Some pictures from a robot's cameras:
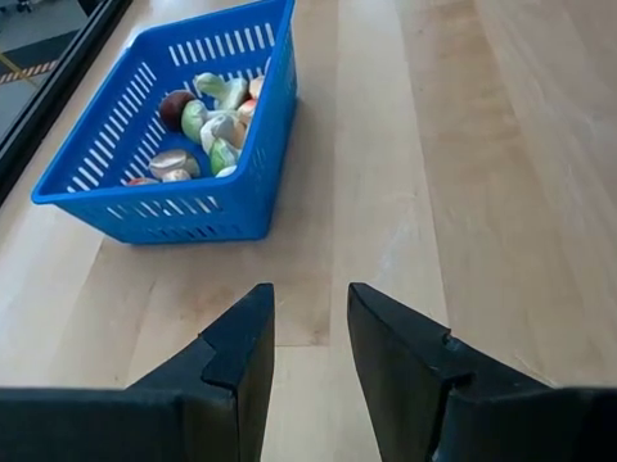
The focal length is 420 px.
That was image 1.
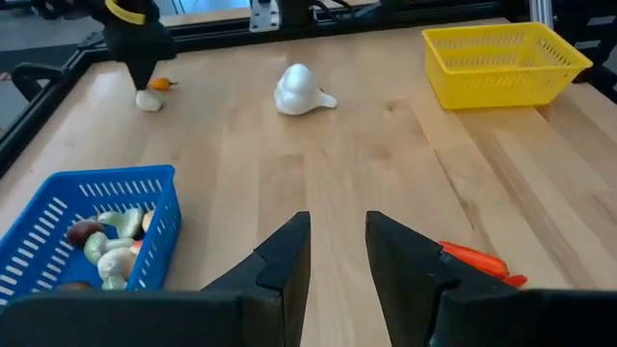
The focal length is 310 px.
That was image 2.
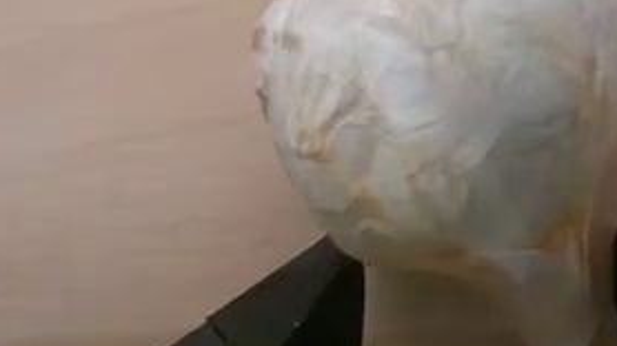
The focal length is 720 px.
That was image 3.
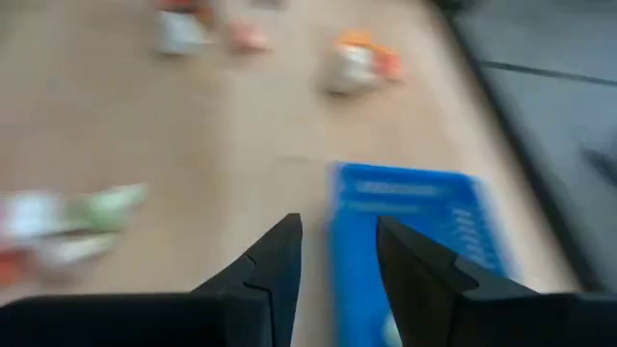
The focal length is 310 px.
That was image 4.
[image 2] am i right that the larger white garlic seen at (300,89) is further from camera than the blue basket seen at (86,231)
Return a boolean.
true

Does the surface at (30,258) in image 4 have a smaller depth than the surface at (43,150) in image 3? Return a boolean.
false

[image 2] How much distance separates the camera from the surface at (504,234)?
around 10.3 inches

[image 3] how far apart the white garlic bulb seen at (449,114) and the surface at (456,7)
around 0.4 inches

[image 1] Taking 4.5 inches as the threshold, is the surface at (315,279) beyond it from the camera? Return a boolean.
true

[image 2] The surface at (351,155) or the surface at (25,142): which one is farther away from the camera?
the surface at (25,142)

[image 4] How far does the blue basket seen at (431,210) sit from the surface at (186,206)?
around 7.5 inches

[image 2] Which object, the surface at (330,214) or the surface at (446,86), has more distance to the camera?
the surface at (446,86)

